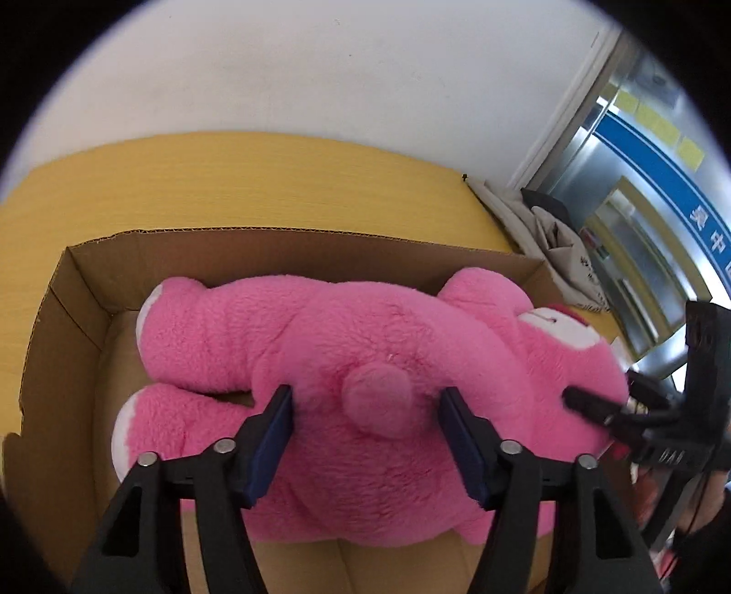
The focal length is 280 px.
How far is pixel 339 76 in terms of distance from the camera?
40.5 centimetres

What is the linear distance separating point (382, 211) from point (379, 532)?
0.37 m

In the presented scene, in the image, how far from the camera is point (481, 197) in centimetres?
54.0

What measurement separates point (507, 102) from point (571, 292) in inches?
18.94

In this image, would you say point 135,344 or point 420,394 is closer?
point 420,394

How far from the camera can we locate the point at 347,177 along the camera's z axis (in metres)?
0.41

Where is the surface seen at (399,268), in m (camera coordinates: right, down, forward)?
(0.026, -0.036, 0.216)

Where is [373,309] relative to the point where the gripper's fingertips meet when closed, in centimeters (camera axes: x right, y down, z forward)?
(0.4, -3.8, 0.4)

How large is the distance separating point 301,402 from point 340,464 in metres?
0.03

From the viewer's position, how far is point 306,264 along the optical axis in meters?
0.19

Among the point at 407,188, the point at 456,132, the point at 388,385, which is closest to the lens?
the point at 388,385

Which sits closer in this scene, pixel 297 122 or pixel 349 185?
pixel 349 185

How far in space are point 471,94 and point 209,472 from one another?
73.4 cm

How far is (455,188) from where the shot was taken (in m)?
0.55

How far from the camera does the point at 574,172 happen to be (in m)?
0.60

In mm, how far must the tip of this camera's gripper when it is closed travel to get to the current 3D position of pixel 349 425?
20

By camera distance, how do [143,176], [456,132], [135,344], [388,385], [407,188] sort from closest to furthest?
[388,385]
[135,344]
[143,176]
[407,188]
[456,132]

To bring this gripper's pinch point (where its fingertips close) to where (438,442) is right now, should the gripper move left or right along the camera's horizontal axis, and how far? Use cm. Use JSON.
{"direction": "right", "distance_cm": 3.3}

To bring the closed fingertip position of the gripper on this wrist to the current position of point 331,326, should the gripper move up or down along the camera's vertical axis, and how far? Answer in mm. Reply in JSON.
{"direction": "up", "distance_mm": 30}

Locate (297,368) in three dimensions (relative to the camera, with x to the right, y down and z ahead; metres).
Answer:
(-0.031, 0.024, 0.124)

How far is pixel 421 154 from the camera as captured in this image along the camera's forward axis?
0.60m

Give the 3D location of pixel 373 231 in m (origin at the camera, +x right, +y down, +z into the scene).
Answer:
(0.009, -0.105, 0.342)

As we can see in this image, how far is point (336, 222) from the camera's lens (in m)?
0.33

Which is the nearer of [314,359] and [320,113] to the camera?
[314,359]

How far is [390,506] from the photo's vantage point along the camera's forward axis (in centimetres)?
11.1

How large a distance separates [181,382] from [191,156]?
0.38 meters

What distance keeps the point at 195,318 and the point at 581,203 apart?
938 mm
